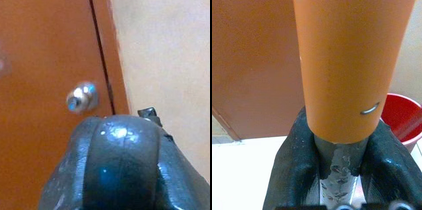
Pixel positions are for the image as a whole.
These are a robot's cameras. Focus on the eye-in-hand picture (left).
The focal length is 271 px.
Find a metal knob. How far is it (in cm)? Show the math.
Pixel: (82, 98)
Edge pixels: (66, 102), (97, 93)
Span in the image = sqrt((97 - 66)^2 + (102 - 93)^2) = 32 px
Actual span: about 6.8 cm
Depth = focal length * actual span / span in the image = 271 * 6.8 / 32 = 57.6 cm
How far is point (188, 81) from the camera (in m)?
0.481
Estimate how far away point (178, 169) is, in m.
0.064
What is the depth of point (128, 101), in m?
0.538
